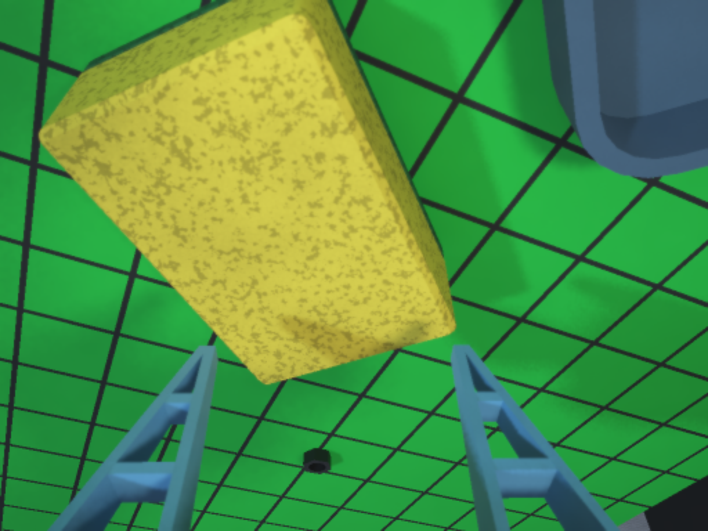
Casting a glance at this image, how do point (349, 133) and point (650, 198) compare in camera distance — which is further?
point (650, 198)

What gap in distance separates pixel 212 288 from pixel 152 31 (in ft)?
0.225

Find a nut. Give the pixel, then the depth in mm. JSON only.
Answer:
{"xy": [317, 461], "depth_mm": 292}

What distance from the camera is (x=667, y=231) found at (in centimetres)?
20.2

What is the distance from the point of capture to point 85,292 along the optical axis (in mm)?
219

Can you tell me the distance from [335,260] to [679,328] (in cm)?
15.8

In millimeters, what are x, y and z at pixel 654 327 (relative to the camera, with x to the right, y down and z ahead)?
(119, 24, 236)

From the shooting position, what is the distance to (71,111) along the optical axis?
0.132 m

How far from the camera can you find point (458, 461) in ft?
1.008

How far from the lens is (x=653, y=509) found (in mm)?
618

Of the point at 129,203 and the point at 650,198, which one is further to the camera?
the point at 650,198

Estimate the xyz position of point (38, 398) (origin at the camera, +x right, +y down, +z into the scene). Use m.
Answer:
(-0.141, 0.060, 0.266)

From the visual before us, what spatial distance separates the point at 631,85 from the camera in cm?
16.2

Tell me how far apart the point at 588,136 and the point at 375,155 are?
55 mm

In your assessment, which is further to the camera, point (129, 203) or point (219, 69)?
point (129, 203)

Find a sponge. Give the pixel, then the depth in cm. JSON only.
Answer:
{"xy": [260, 184], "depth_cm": 14.1}

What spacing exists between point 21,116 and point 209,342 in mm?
108

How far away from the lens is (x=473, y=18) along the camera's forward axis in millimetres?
152

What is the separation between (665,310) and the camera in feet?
0.751
